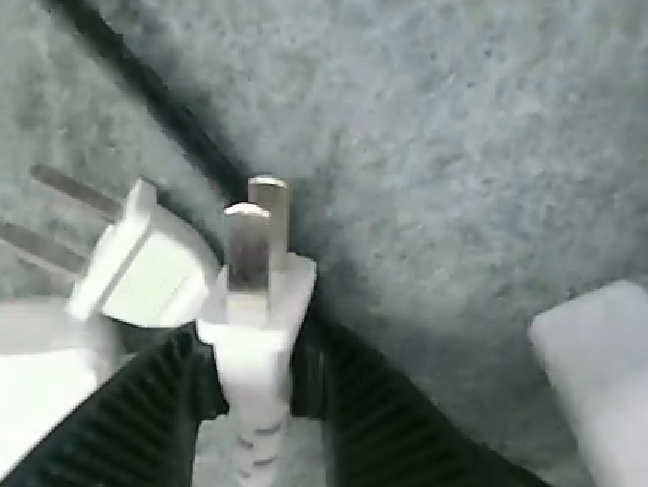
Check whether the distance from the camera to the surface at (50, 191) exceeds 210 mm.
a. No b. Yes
a
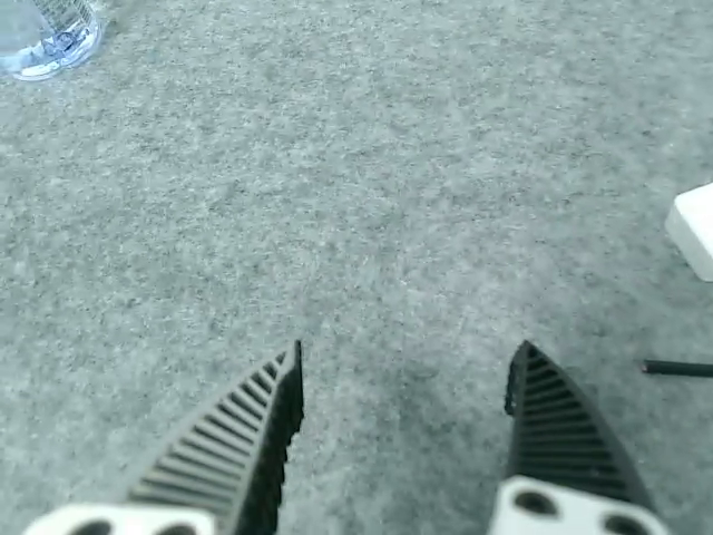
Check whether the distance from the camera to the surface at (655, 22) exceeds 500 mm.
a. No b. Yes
a
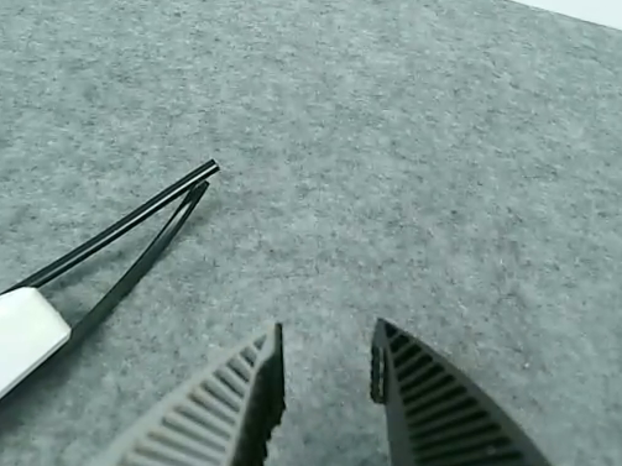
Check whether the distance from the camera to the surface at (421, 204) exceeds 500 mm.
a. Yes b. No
b
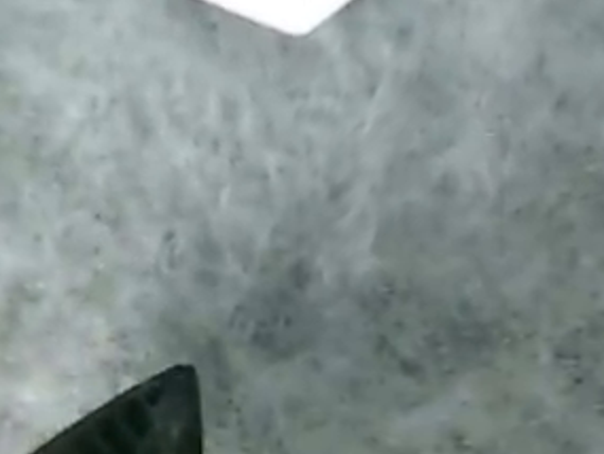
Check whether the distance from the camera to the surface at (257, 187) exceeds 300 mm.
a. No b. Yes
a
